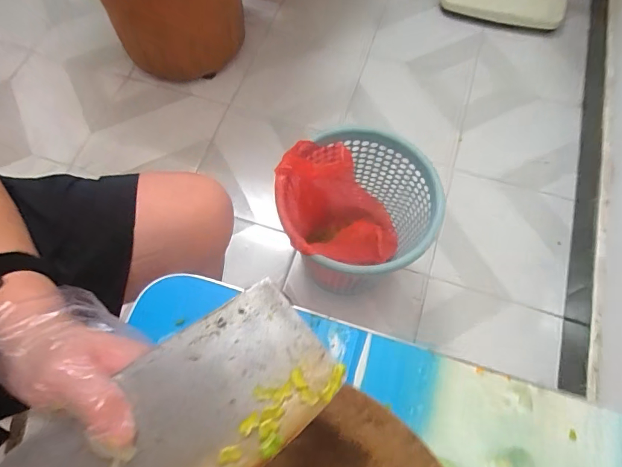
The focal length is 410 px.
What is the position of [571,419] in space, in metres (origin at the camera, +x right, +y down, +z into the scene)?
(0.228, 0.162, 0.362)

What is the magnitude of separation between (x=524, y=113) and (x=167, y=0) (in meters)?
0.901

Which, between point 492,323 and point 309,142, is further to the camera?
point 492,323

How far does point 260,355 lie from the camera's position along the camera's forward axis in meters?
0.257

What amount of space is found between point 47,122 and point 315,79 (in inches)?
30.88

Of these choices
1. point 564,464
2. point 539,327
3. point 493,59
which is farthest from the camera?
point 493,59

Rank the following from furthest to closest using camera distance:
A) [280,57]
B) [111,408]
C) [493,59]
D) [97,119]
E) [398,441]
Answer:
[280,57] > [493,59] > [97,119] > [398,441] > [111,408]

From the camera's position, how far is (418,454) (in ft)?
1.010

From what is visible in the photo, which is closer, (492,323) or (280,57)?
(492,323)

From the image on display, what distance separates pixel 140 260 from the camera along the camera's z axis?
399 mm

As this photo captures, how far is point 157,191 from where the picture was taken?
1.362 ft

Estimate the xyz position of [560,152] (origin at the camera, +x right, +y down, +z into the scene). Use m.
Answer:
(0.610, -0.198, 1.013)

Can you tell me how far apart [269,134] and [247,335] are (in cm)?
81.2

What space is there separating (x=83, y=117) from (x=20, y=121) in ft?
0.456

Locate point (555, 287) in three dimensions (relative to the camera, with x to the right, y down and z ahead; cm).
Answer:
(52.5, 11.6, 88.9)

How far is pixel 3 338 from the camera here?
9.70 inches

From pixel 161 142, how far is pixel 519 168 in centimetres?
88.9

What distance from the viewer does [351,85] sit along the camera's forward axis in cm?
128.1

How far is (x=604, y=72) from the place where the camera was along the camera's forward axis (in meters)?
0.976

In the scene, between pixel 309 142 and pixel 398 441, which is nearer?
pixel 398 441

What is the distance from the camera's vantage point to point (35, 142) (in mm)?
1001

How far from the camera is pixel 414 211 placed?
779 mm

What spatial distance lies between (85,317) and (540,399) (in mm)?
376
